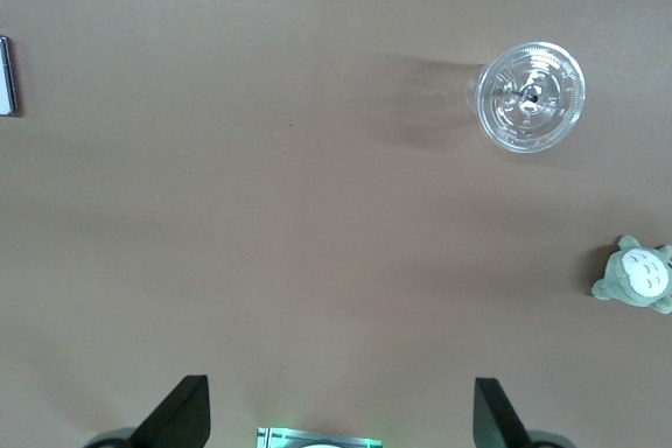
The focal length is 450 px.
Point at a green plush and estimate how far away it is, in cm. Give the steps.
Position in the image: (642, 275)
Opposite edges: (632, 304), (646, 248)
Span in pixels = √((646 − 632)² + (304 − 248)²) = 58 px
Physical span ≈ 7.4 cm
Depth = focal length × physical span ÷ span in pixels = 450 × 7.4 ÷ 58 = 57.4 cm
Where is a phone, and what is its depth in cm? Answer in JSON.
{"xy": [8, 105], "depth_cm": 51.8}
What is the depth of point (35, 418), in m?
0.681
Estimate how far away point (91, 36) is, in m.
0.511
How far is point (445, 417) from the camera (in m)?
0.698
